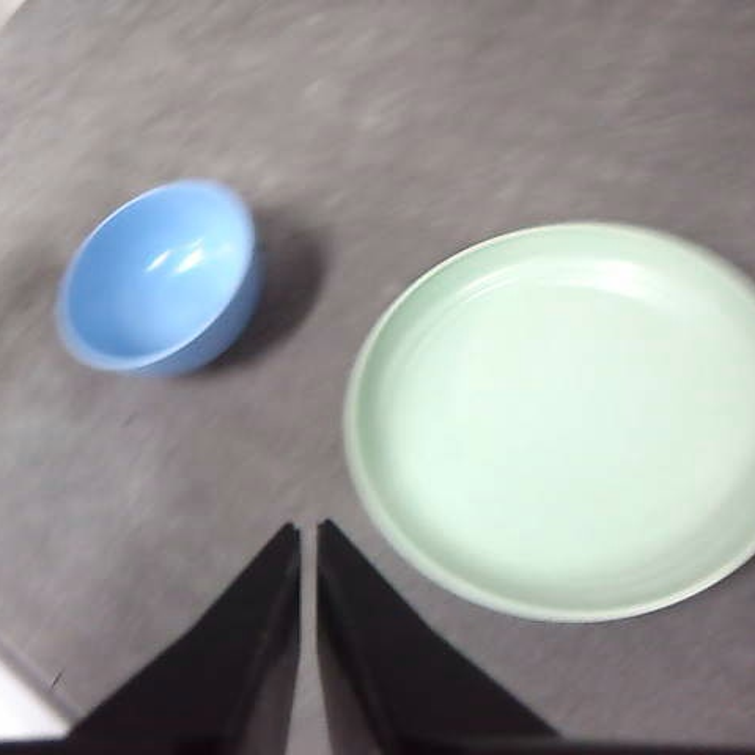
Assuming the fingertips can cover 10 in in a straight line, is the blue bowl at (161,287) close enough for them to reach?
No.
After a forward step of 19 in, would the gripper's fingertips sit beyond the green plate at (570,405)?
Yes.
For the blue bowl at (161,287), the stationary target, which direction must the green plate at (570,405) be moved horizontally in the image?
Left.
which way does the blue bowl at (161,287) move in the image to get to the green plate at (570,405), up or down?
Down.
